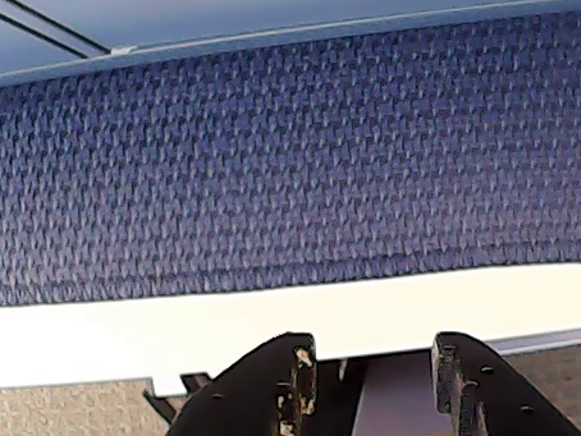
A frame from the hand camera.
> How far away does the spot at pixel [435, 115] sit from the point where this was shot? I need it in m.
Around 0.305m
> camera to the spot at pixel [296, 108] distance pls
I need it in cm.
Around 31.1cm
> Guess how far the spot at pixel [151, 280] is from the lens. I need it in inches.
Around 12.8in
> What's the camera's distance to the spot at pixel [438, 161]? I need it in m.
Around 0.307m
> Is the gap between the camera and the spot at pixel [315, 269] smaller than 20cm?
No
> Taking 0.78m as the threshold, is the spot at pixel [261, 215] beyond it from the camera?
No
